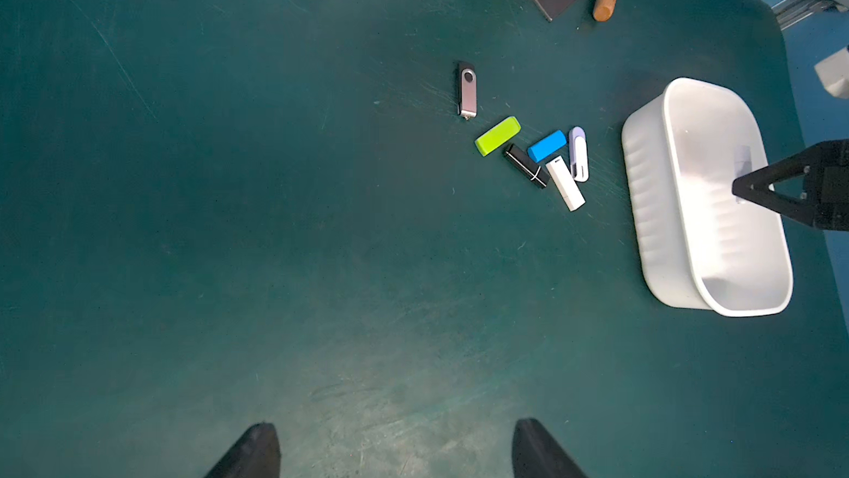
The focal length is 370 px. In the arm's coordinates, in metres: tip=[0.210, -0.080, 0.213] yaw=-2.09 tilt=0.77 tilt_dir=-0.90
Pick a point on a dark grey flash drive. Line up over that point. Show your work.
Dark grey flash drive: pixel (468, 80)
Going straight down, the gripper lands at: (311, 335)
Error right in the image ≈ 0.142 m
Error up in the image ≈ 0.225 m
Image right, in the arm's axes = (cos(yaw), sin(yaw)) = (cos(-2.09), sin(-2.09)) = (-0.496, -0.868)
Image up, in the arm's axes = (-sin(yaw), cos(yaw)) = (0.868, -0.496)
Move = error right * image right + error up * image up = 0.142 * (-0.496, -0.868) + 0.225 * (0.868, -0.496) = (0.125, -0.235) m
New position = tip + move = (0.210, -0.080) + (0.125, -0.235) = (0.335, -0.315) m
Distance to move = sqrt(0.125^2 + (-0.235)^2) = 0.266 m
Lined up before the move (within 0.02 m)? 0.266 >= 0.02, so no
